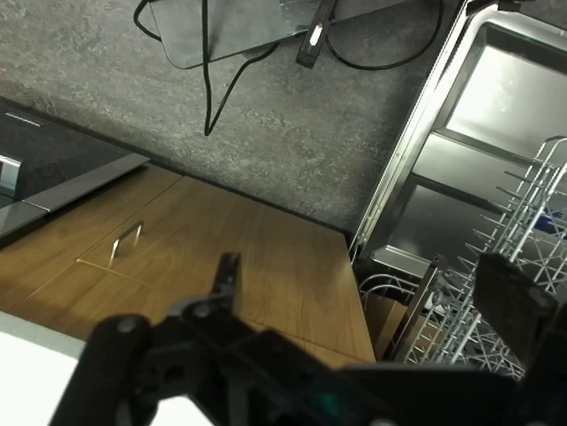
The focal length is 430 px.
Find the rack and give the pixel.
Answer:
(552, 198)

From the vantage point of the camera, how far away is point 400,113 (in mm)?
1228

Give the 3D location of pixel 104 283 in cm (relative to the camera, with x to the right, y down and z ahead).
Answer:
(-24.7, 9.8, 59.2)

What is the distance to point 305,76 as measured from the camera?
3.991 feet

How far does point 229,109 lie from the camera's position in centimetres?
125.9

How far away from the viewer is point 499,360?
714 millimetres

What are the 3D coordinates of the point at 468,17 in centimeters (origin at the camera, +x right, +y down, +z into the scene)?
(39.2, -41.6, 93.5)

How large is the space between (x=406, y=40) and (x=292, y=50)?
1.007 ft

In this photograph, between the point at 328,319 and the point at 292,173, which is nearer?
the point at 328,319

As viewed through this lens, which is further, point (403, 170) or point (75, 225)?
point (403, 170)

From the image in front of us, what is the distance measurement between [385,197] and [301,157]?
322 millimetres

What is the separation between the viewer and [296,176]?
129.8 cm

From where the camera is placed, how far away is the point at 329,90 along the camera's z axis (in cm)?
122.2

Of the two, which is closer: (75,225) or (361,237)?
(75,225)

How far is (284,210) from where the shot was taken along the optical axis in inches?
52.44

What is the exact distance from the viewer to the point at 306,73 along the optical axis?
1.214 metres

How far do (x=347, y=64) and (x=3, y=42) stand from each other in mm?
993

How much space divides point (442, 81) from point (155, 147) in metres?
0.818
